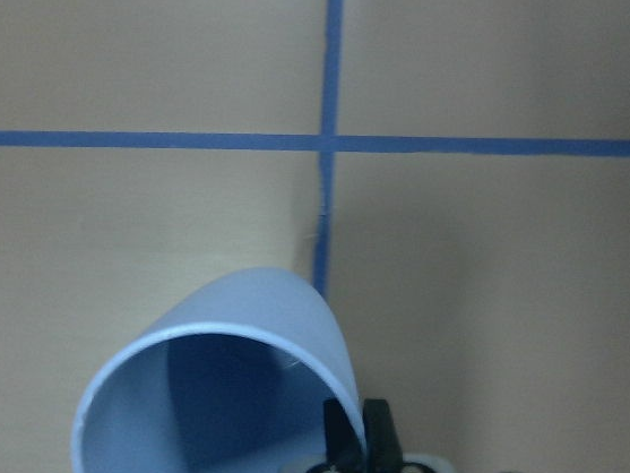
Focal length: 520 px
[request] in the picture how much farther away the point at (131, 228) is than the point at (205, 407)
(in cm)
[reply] 12.1 cm
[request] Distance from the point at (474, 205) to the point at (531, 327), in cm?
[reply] 8.0 cm
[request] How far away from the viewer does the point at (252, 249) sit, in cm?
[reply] 32.6 cm
